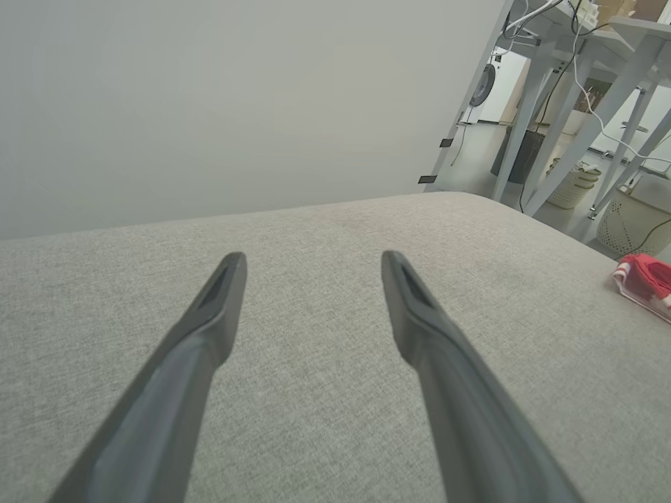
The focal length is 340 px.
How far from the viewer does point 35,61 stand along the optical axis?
0.31 metres

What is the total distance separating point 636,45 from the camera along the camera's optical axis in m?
1.04

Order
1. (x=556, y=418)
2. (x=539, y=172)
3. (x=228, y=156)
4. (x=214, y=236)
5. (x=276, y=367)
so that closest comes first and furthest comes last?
(x=276, y=367) < (x=556, y=418) < (x=214, y=236) < (x=228, y=156) < (x=539, y=172)

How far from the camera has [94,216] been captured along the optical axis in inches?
17.20

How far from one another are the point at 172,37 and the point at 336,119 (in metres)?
0.29

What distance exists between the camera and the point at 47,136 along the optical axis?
0.36 m

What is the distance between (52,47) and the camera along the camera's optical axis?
316mm

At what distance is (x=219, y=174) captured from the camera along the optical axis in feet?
1.70

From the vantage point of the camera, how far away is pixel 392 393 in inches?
7.29

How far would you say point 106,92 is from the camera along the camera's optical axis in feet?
1.21

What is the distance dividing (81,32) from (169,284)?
328 millimetres

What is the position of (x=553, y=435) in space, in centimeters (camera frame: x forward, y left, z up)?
(19.6, -11.8, -10.0)

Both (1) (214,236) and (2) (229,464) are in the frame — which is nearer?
(2) (229,464)

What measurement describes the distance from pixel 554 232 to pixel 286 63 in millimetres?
457

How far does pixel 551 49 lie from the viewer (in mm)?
1071

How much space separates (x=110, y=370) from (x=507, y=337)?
0.25m

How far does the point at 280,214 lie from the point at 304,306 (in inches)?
6.16

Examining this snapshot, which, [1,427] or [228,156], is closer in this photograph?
[1,427]

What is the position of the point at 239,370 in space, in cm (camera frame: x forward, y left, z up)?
(16.9, 4.8, -6.0)

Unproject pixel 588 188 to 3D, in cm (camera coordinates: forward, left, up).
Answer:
(202.4, -141.5, 35.5)

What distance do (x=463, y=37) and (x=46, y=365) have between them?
802mm

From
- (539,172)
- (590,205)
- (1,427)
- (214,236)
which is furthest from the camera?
(590,205)

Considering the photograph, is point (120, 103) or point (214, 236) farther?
point (120, 103)
